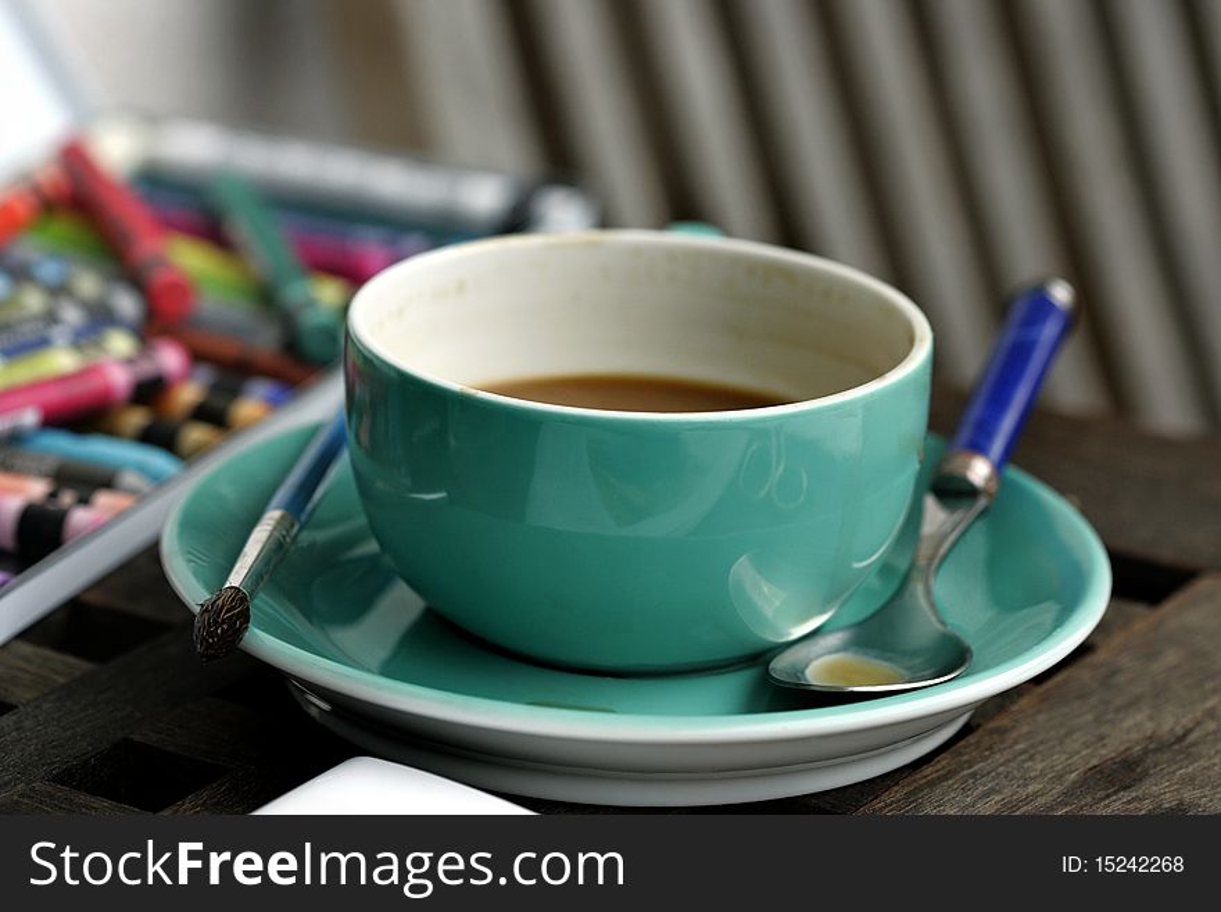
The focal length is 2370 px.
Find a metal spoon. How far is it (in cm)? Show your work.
Location: (942, 521)
Endpoints: (854, 690), (1064, 282)
Apparent size = sqrt((1064 - 854)^2 + (690 - 282)^2) = 459 px
Physical size ≈ 8.5 cm
Depth = focal length * physical size / apparent size = 2370 * 8.5 / 459 = 43.9 cm
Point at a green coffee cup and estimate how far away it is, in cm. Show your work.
Location: (625, 476)
Endpoints: (350, 431), (920, 451)
Apparent size = sqrt((920 - 350)^2 + (451 - 431)^2) = 570 px
Physical size ≈ 9.3 cm
Depth = focal length * physical size / apparent size = 2370 * 9.3 / 570 = 38.7 cm
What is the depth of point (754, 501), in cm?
37.2
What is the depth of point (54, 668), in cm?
41.6
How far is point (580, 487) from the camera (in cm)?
36.9
